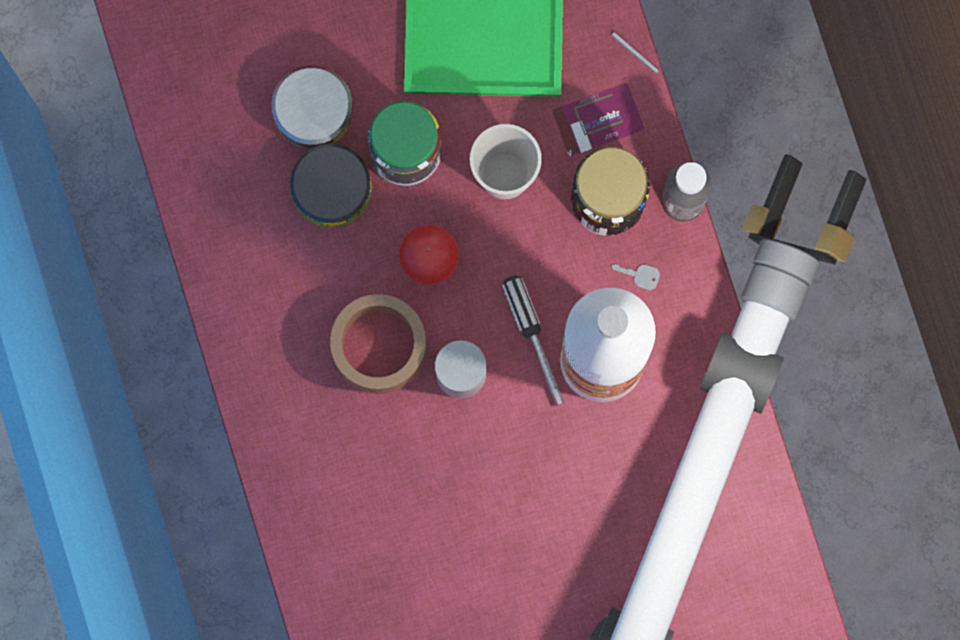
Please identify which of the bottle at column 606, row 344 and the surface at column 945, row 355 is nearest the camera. bottle at column 606, row 344
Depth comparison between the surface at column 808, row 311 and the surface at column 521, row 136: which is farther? surface at column 808, row 311
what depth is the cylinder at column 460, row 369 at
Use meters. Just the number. 3.51
